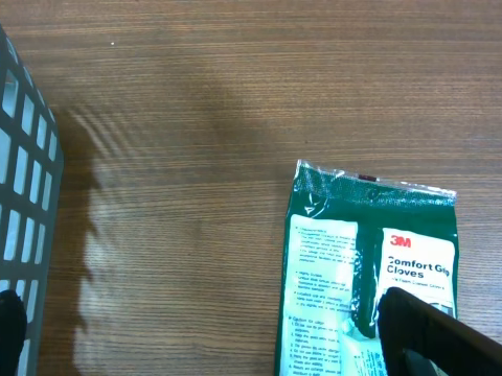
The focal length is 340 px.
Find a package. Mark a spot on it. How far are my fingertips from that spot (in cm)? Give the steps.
Where the fingertips would meet: at (200, 309), depth ≈ 9.5 cm
Package: at (370, 241), depth ≈ 26.0 cm
Forward = object depth - fingertip depth = 26.0 - 9.5 = 16.5 cm
Right of the fingertips ≈ 12.9 cm
Down from the fingertips ≈ 0.7 cm
Total distance = sqrt(forward^2 + right^2 + down^2) = sqrt(16.5^2 + 12.9^2 + 0.7^2) = 21.0 cm
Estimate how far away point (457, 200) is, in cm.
28.4
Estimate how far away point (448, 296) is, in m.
0.249
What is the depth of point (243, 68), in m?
0.319
